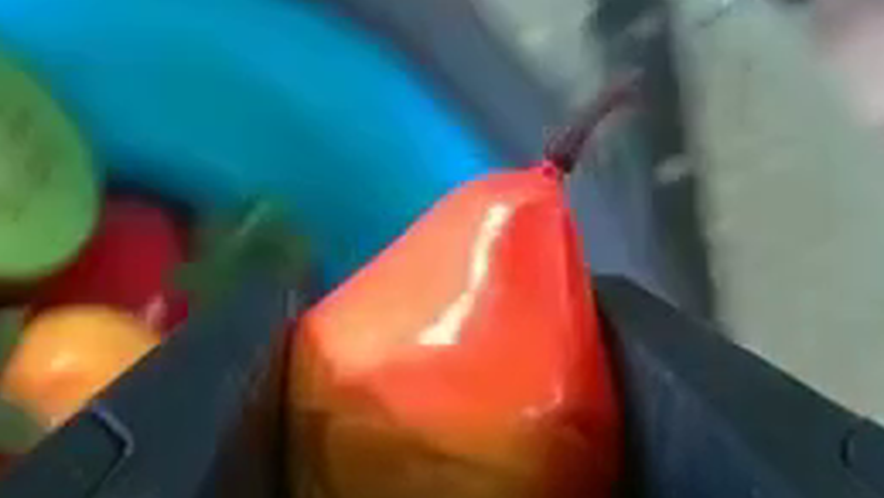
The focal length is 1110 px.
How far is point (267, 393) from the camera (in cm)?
8.5
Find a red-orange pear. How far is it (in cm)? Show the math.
Pixel: (448, 373)
Edges: (295, 346), (605, 346)
Apparent span = 605 - 295 = 310 px
Real span ≈ 2.5 cm
Distance = focal length × real span / apparent span = 1110 × 2.5 / 310 = 9.0 cm
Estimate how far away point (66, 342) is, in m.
0.172
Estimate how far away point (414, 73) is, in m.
0.189
